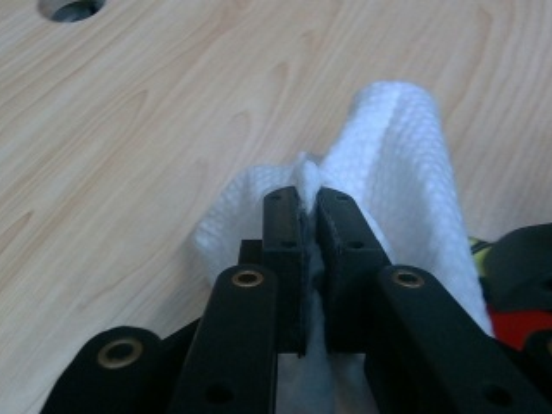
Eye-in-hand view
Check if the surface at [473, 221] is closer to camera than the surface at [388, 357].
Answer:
No.
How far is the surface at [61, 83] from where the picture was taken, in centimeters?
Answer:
Approx. 23.7 centimetres.
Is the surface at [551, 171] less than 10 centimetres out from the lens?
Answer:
No.
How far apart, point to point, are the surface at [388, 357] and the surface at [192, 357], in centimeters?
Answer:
Approx. 3.5 centimetres.
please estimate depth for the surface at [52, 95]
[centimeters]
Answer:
Approx. 23.2 centimetres.
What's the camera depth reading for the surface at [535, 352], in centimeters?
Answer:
Approx. 5.7 centimetres.
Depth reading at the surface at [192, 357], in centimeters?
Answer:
Approx. 5.3 centimetres.
